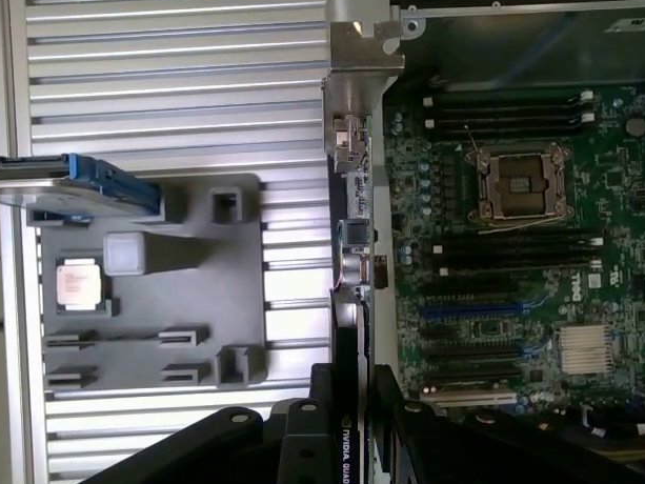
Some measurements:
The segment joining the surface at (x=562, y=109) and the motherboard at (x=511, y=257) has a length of 0.15 metres.
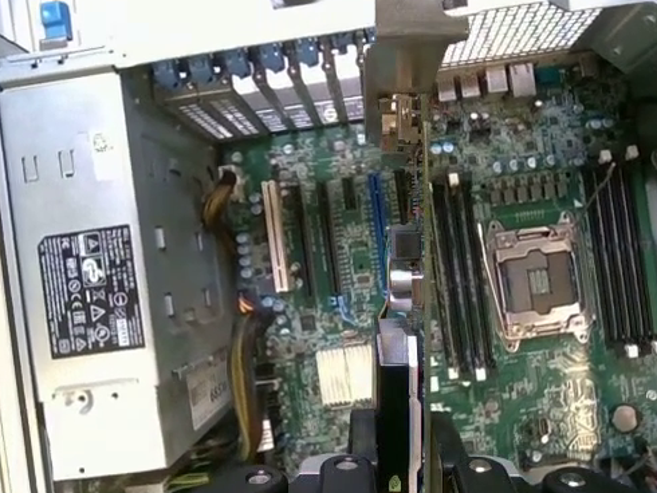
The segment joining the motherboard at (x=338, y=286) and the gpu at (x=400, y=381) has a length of 0.28 metres.
